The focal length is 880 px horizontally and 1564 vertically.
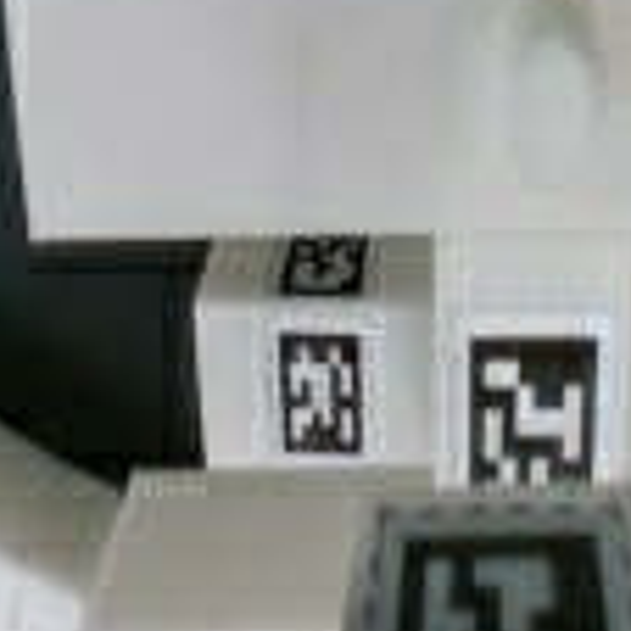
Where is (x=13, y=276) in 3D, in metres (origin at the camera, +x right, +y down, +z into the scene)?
(-0.082, -0.006, 0.258)

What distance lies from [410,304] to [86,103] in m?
0.095

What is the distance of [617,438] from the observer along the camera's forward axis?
129mm

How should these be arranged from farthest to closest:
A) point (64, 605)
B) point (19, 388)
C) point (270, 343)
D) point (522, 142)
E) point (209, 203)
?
point (19, 388) → point (64, 605) → point (270, 343) → point (209, 203) → point (522, 142)

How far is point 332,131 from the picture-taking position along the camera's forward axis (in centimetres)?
12.2

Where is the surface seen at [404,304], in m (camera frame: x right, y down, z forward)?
(0.021, -0.001, 0.203)

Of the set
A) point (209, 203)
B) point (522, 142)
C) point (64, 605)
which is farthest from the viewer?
point (64, 605)

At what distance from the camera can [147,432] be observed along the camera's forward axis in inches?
10.40

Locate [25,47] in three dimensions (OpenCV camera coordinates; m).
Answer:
(-0.038, -0.020, 0.124)

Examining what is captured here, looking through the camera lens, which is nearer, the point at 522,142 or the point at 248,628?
the point at 522,142

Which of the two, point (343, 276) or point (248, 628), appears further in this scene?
point (343, 276)

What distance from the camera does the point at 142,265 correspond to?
0.824ft

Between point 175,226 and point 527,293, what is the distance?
0.050 meters

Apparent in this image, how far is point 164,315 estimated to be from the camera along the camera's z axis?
0.833 ft

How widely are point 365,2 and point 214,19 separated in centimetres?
2.0

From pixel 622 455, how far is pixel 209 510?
71 millimetres

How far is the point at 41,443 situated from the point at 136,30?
163 millimetres

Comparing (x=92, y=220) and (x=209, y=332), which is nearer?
(x=92, y=220)

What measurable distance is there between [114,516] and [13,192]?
57 millimetres

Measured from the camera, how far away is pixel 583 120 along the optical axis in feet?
0.337

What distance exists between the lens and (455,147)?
12.0cm

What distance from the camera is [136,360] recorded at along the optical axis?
0.259 m

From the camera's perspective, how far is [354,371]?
0.208 m
